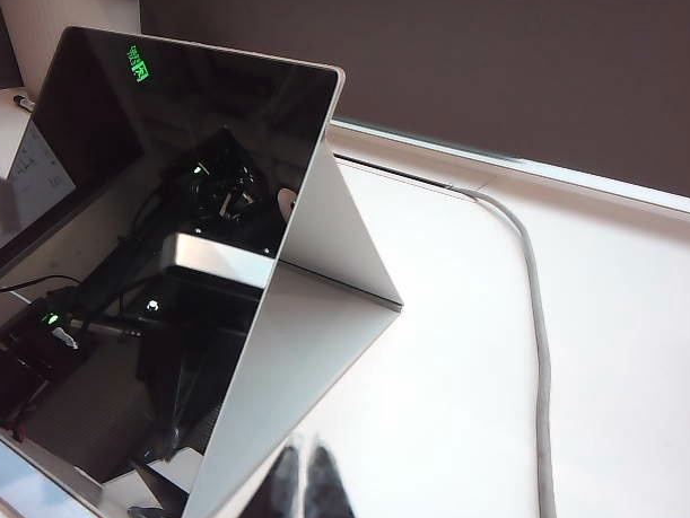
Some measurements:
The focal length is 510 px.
[INFO] measured depth of the surface at column 508, row 362: 0.365 m.
[INFO] closest to lens, the surface at column 390, row 23 or the surface at column 141, row 481: The surface at column 141, row 481.
[INFO] sensor-to-surface at column 2, row 199 distance: 0.187 m.
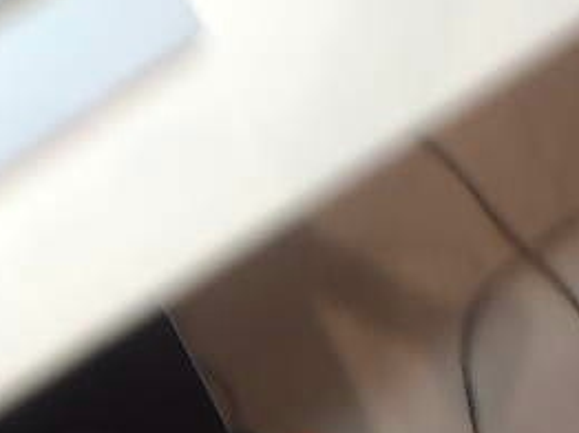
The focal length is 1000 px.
[INFO] measured depth of the surface at column 370, row 82: 0.170 m.
[INFO] closest to lens, the surface at column 394, row 358 or the surface at column 140, row 206: The surface at column 140, row 206.
[INFO] sensor-to-surface at column 162, row 345 distance: 0.804 m.
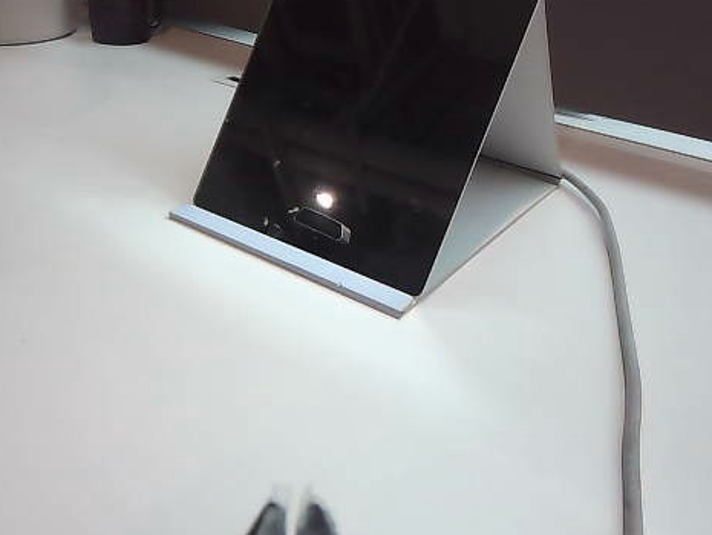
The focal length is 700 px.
[INFO] measured depth of the surface at column 175, row 246: 0.471 m.
[INFO] closest to lens, the surface at column 558, row 59 or the surface at column 561, row 310: The surface at column 561, row 310.
[INFO] sensor-to-surface at column 359, row 253 distance: 0.448 m.
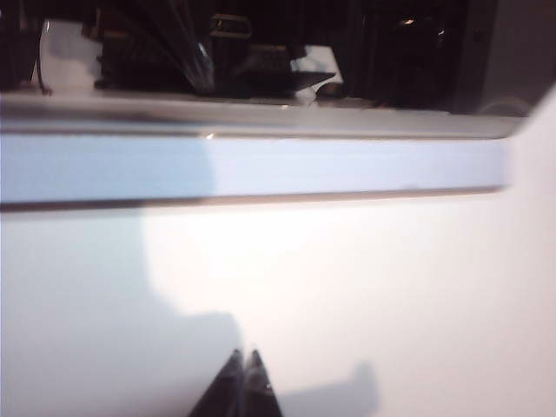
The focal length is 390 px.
[INFO] measured depth of the surface at column 303, row 83: 0.123 m.
[INFO] sensor-to-surface at column 293, row 207 distance: 0.137 m.
